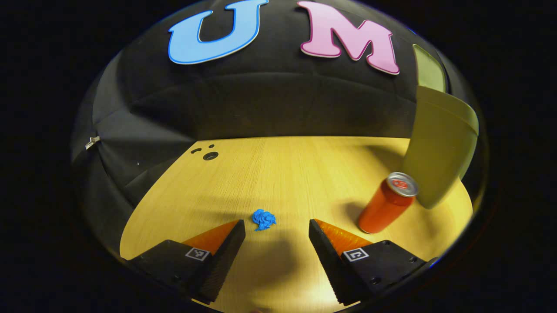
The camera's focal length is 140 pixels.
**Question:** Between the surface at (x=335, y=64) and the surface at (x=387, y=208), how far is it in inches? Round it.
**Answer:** In the real scene, the surface at (x=387, y=208) and the surface at (x=335, y=64) are separated by 16 inches, point to point.

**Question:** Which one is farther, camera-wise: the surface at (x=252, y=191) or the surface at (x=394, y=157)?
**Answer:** When the surface at (x=252, y=191) and the surface at (x=394, y=157) are compared by camera distance, the farther is the surface at (x=394, y=157).

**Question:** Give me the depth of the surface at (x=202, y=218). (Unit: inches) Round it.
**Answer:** The camera sees the surface at (x=202, y=218) at a depth of 9 inches.

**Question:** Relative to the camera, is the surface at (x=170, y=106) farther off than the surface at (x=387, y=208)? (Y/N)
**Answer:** Y

